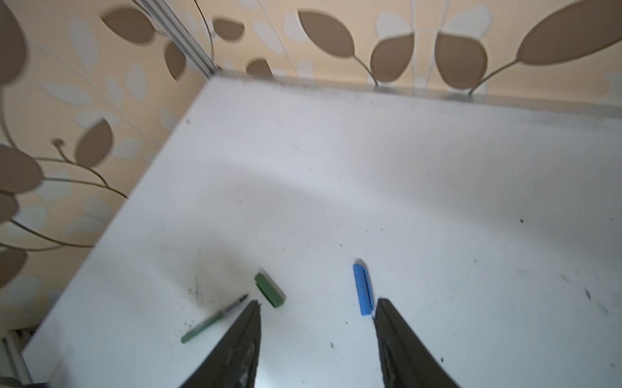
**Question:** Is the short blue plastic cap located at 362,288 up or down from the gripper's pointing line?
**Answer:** Down.

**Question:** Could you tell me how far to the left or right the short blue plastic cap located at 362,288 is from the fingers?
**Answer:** Right by 5.8 cm.

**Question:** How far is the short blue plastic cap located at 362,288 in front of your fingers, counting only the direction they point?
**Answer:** About 13.0 cm.

